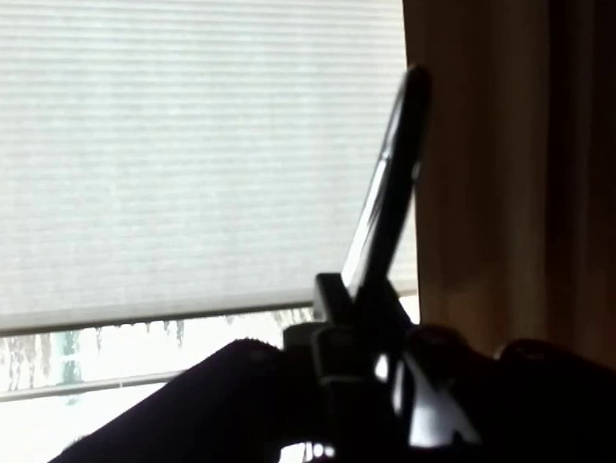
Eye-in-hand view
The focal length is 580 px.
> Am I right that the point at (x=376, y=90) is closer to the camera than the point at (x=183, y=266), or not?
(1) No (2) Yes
1
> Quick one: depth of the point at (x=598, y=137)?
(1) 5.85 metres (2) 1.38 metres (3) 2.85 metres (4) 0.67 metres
2
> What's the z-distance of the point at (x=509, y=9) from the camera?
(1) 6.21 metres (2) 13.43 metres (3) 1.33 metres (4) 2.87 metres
3
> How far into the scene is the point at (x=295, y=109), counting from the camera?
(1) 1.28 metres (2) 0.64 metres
1
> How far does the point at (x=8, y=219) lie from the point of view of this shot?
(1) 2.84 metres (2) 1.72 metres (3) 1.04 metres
3
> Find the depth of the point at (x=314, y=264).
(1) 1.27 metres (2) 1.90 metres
1
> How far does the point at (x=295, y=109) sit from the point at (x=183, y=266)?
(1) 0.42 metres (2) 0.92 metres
1
